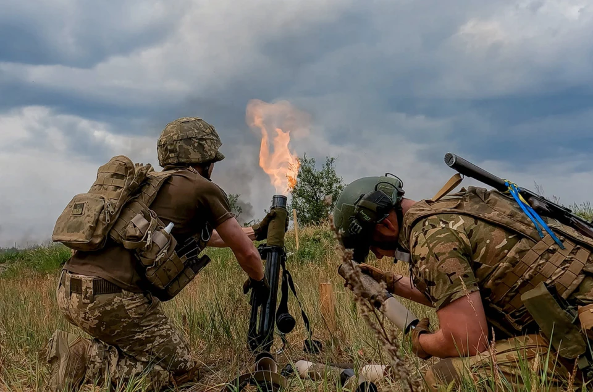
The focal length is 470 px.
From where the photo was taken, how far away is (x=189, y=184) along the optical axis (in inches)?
150

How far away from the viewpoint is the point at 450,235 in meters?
2.55

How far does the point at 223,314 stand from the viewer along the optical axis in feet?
15.7

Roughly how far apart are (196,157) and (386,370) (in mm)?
2371

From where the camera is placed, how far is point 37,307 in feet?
22.1

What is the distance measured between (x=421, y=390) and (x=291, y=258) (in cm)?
947

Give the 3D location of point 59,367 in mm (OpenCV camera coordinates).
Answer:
(-1760, 1273, 3463)

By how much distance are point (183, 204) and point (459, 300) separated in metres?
2.29

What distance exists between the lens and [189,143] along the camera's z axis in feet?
13.6

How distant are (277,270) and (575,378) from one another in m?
2.40

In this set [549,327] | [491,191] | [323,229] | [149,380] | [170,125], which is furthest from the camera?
[323,229]

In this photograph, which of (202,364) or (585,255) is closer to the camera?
(585,255)

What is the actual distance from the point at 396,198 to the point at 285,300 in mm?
1624

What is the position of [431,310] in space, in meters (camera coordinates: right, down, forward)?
(1.48, 1.25, 5.12)

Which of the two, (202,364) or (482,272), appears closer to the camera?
(482,272)

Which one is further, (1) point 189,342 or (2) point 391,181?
(1) point 189,342

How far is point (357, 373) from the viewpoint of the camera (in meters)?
2.50

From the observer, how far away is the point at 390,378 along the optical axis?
276cm

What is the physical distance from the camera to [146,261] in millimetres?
3570

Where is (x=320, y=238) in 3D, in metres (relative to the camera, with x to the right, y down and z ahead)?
(0.63, 1.11, 12.09)

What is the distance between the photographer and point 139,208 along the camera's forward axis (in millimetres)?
3674

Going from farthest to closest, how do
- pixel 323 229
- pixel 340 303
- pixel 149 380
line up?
pixel 323 229 > pixel 340 303 > pixel 149 380

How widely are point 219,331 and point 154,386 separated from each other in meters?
0.87
